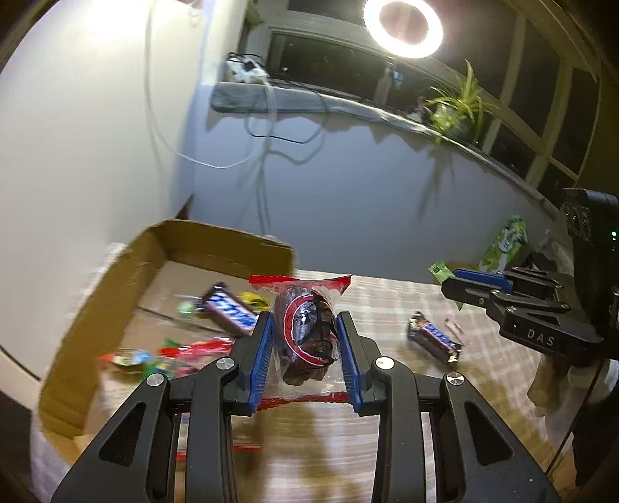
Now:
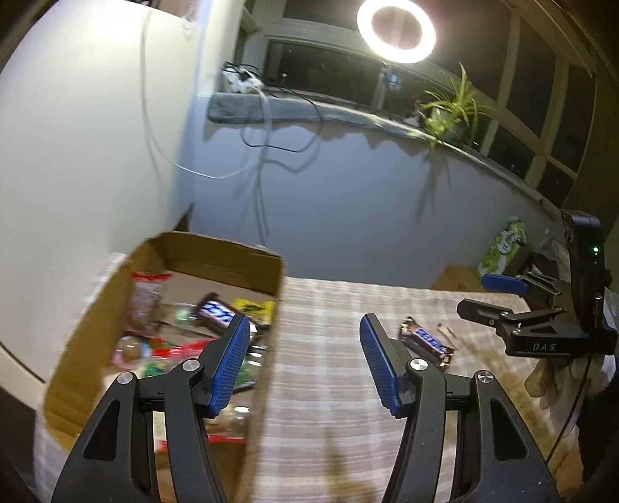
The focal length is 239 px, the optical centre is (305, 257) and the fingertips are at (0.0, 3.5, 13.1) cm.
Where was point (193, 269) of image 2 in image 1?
[196, 259]
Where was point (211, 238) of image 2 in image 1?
[216, 226]
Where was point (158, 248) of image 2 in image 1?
[159, 237]
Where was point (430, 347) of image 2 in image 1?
[439, 342]
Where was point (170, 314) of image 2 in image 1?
[171, 307]
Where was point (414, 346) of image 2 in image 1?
[424, 341]
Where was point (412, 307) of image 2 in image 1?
[420, 302]
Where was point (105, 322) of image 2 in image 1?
[102, 315]
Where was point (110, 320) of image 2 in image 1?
[108, 313]
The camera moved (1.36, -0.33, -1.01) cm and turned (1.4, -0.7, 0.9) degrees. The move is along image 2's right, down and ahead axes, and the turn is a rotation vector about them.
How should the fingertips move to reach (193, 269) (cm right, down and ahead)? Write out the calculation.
Match in image 1: (196, 259)
Lens distortion: small
Without the rotation = (196, 259) rotated by (-1.4, 0.7, -0.9) degrees = (200, 266)
Parallax in x = 200 - 193 = 7 px, too small to triangulate
Depth: about 27.5 cm
Right of the camera: about -14.0 cm
Down from the camera: about 1.5 cm
Offset = (right, down, depth) - fingertips = (-14.0, 1.5, 27.5) - (0.0, 3.5, 13.1) = (-14.0, -2.0, 14.4) cm
Between the fingers? no
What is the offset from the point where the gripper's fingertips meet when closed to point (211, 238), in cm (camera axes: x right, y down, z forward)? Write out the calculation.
Match in image 1: (216, 226)
Lens distortion: small
Without the rotation = (216, 226) rotated by (-1.4, 0.7, -0.9) degrees = (219, 233)
Parallax in x = 219 - 211 = 8 px, too small to triangulate
Depth: about 24.9 cm
Right of the camera: about -10.4 cm
Down from the camera: about -2.1 cm
Offset = (right, down, depth) - fingertips = (-10.4, -2.1, 24.9) - (0.0, 3.5, 13.1) = (-10.4, -5.6, 11.8) cm
Between the fingers? no
